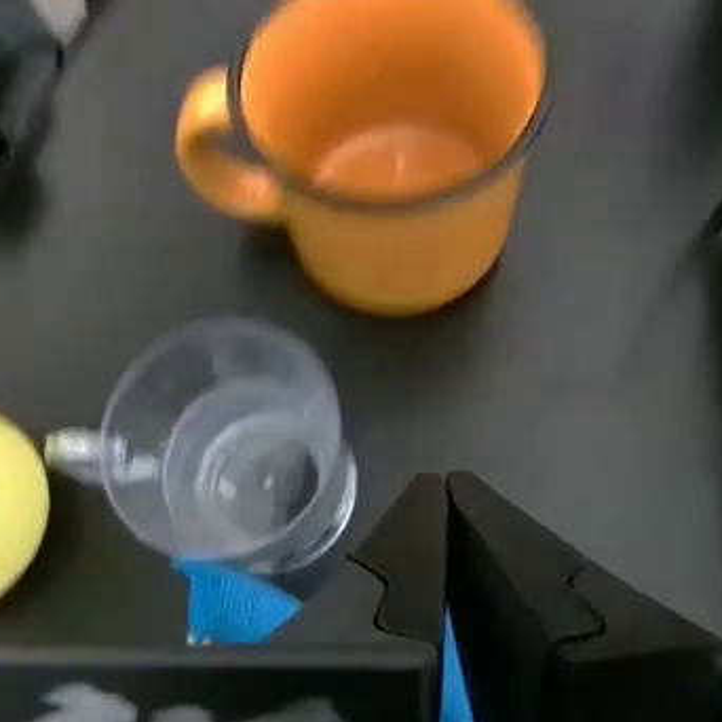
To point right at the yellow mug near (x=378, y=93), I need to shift 0.9 cm to the left and 6.8 cm up.
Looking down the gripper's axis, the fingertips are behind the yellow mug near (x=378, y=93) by 21.4 cm.
